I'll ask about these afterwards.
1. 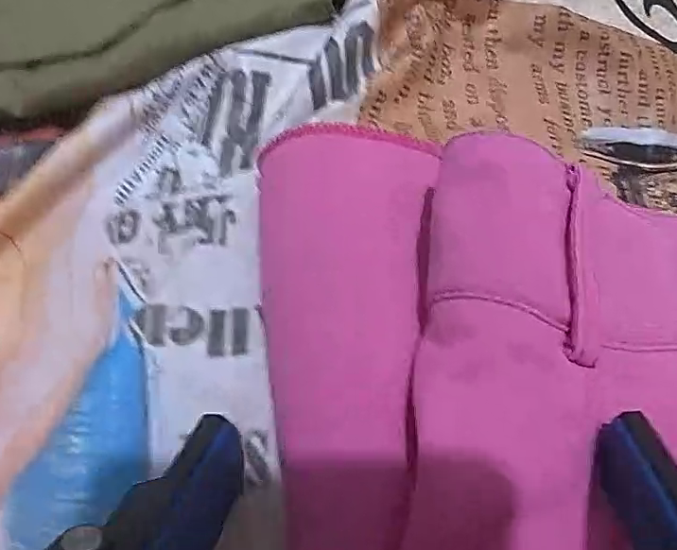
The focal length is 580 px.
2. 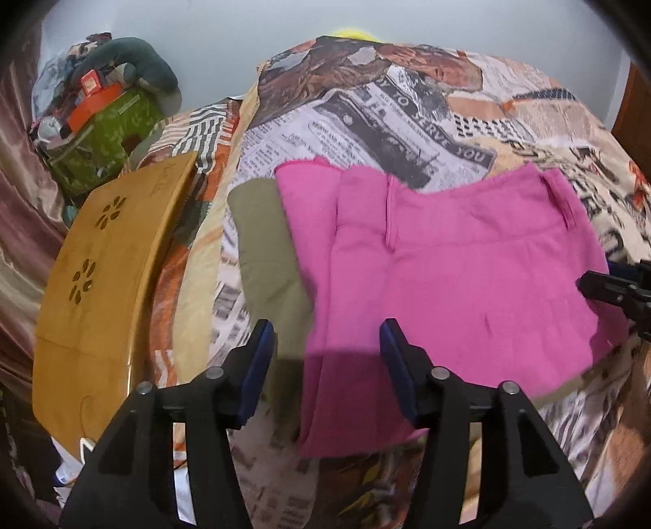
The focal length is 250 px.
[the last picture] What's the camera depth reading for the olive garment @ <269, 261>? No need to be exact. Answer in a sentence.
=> Along the camera's viewing axis, the olive garment @ <269, 261> is 148 mm out.
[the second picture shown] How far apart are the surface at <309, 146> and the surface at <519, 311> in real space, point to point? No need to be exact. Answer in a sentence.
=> Going straight from the surface at <309, 146> to the surface at <519, 311> covers 236 mm.
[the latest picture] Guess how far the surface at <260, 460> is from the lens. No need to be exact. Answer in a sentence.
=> The z-distance from the camera to the surface at <260, 460> is 105 mm.
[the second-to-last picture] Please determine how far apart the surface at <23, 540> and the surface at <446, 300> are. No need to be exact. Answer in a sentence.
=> The direct distance between the surface at <23, 540> and the surface at <446, 300> works out to 122 mm.
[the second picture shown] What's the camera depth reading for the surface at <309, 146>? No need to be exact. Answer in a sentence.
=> The surface at <309, 146> lies at roughly 241 mm from the camera.
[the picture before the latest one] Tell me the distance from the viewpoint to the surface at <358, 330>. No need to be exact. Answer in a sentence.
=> The surface at <358, 330> appears at a camera distance of 121 mm.
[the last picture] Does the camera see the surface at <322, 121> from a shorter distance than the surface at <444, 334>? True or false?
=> false
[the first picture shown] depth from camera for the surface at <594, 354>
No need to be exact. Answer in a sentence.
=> The surface at <594, 354> appears at a camera distance of 112 mm.
